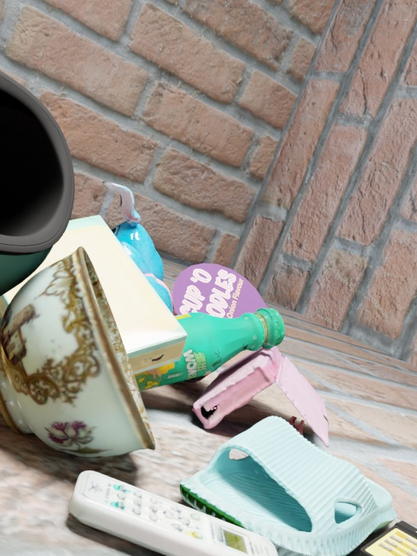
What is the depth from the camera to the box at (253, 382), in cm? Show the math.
Edges: (193, 404), (327, 422)
True span across the line of sight ≈ 15.7 cm
Apparent span = √((327 - 193)² + (422 - 404)²) = 135 px
Focal length ≈ 710 px
Distance from the camera = focal length · true span / apparent span = 710 · 15.7 / 135 = 82.6 cm
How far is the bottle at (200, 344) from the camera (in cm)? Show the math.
Edges: (137, 374), (278, 345)
True span across the line of sight ≈ 15.2 cm
Apparent span = √((278 - 137)² + (374 - 345)²) = 144 px
Distance from the camera = focal length · true span / apparent span = 710 · 15.2 / 144 = 74.9 cm
